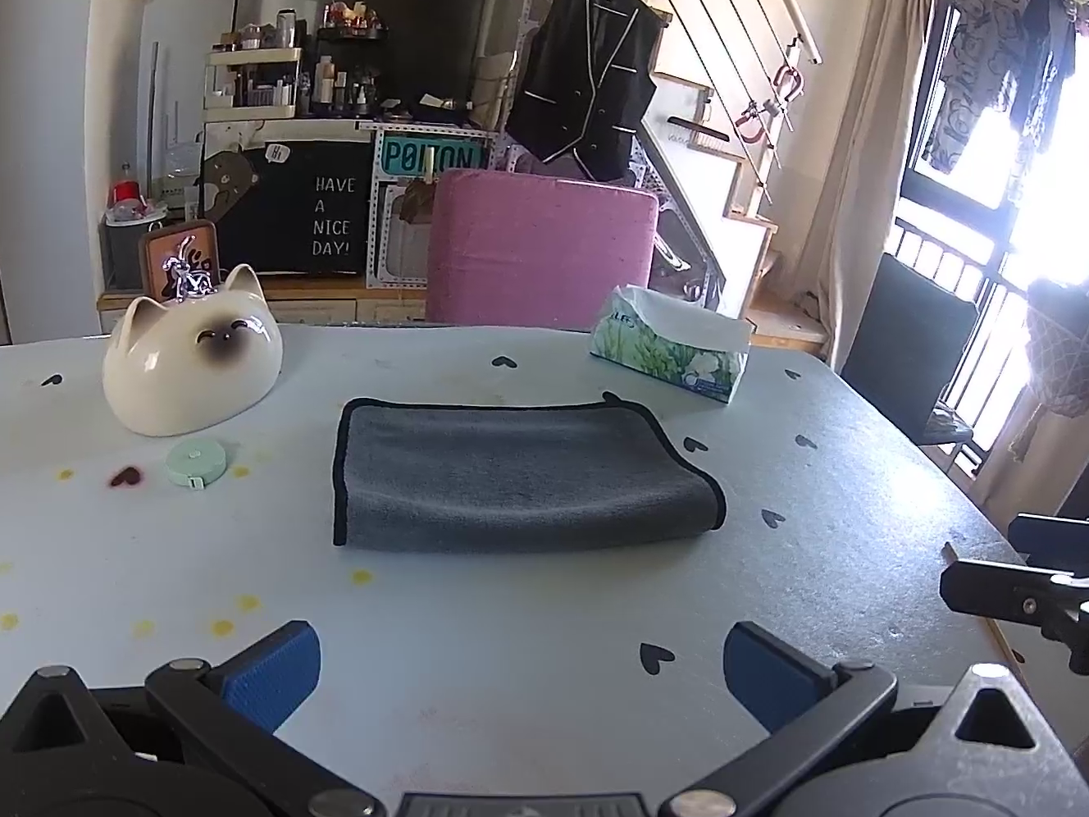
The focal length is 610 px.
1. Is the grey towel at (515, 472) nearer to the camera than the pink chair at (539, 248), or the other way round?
The grey towel.
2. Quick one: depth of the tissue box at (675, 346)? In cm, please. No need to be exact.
66 cm.
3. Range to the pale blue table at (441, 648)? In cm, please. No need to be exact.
36 cm.
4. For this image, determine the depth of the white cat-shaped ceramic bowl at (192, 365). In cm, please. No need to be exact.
45 cm.
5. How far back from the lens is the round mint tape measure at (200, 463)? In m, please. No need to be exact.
0.43 m.
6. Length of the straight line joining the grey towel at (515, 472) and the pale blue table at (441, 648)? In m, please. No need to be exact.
0.18 m.
